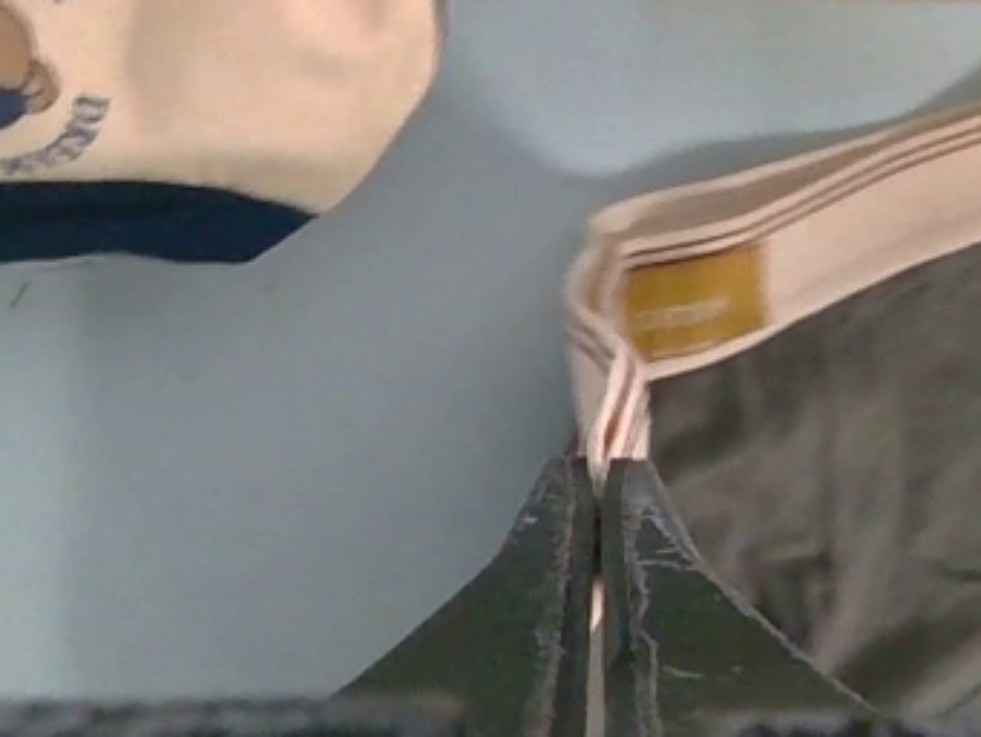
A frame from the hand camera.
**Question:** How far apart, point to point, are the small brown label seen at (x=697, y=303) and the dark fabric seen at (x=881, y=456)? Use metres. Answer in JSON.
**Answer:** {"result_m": 0.084}

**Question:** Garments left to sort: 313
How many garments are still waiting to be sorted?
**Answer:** 313 garments

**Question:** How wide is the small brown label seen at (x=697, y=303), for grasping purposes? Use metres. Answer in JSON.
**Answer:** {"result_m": 0.022}

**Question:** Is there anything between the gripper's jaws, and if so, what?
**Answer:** Yes, the gripper is pinching the pale striped band of a dark grey garment.

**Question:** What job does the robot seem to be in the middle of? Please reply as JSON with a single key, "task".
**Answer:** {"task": "picking up or handling clothing"}

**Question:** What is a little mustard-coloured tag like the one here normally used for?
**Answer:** Showing a brand name

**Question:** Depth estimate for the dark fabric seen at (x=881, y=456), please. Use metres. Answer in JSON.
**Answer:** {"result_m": 0.347}

